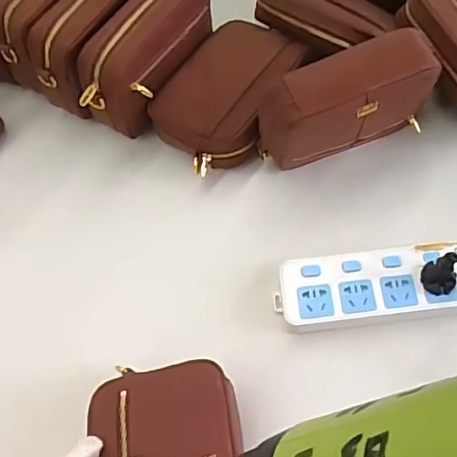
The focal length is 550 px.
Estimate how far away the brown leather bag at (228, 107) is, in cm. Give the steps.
Endpoints: (306, 47), (195, 170)
Physical span ≈ 20.0 cm
Apparent span = sqrt((306 - 195)^2 + (170 - 47)^2) = 166 px
Distance = focal length * physical span / apparent span = 550 * 20.0 / 166 = 66.3 cm
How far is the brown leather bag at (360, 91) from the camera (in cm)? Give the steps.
Endpoints: (258, 129), (441, 67)
Physical span ≈ 20.9 cm
Apparent span = sqrt((441 - 258)^2 + (129 - 67)^2) = 193 px
Distance = focal length * physical span / apparent span = 550 * 20.9 / 193 = 59.6 cm
